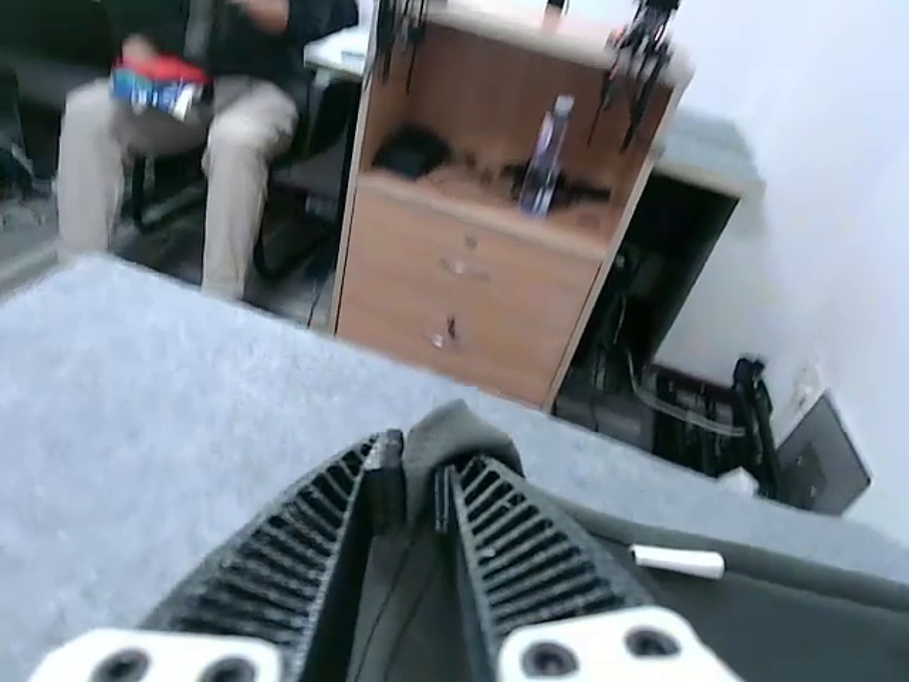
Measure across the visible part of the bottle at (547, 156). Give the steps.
Real size ≈ 24.2 cm
Opposite edges: (530, 215), (567, 95)
Apparent size = √((567 − 530)² + (215 − 95)²) = 126 px
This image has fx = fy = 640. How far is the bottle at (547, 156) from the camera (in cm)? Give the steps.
Distance from the camera = focal length × real size ÷ apparent size = 640 × 24.2 ÷ 126 = 122.9 cm
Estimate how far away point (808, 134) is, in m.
1.41
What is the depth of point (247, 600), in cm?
8.3
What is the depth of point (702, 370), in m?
1.71
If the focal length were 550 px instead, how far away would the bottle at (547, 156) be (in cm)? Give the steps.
Distance from the camera = focal length × real size ÷ apparent size = 550 × 24.2 ÷ 126 = 105.6 cm
